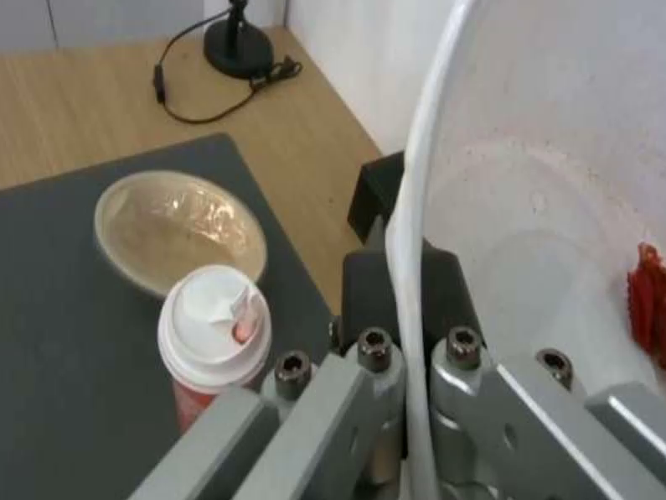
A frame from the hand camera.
Would you say the spot at pixel (127, 83) or the spot at pixel (603, 315) is farther from the camera?
=> spot at pixel (127, 83)
Would you say the spot at pixel (307, 308) or the spot at pixel (296, 188) is farther from the camera?
=> spot at pixel (296, 188)
Would you say the spot at pixel (395, 62) or the spot at pixel (592, 111) is farther from the camera?
=> spot at pixel (395, 62)
